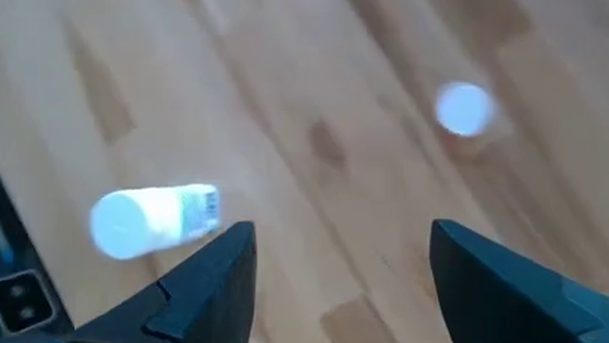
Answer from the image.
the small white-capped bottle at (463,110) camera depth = 11.8 inches.
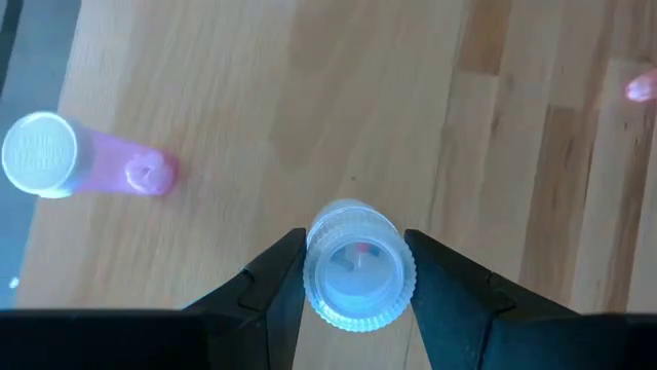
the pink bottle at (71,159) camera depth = 4.0 inches.
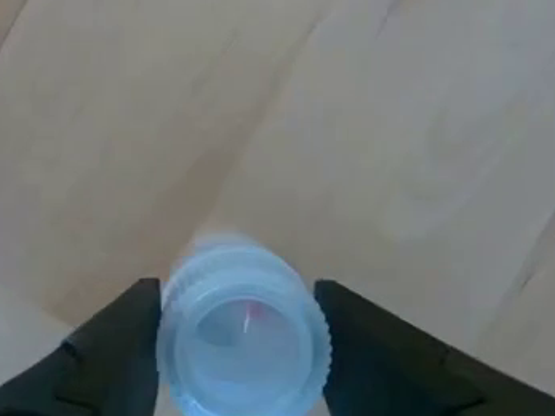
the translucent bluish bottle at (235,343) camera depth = 3.6 inches.
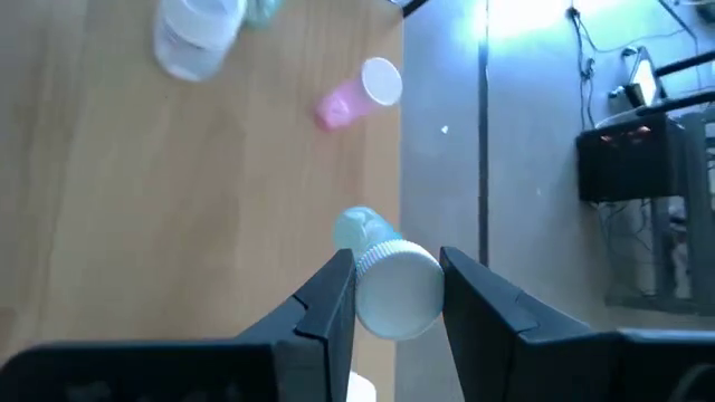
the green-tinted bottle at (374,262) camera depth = 3.7 inches.
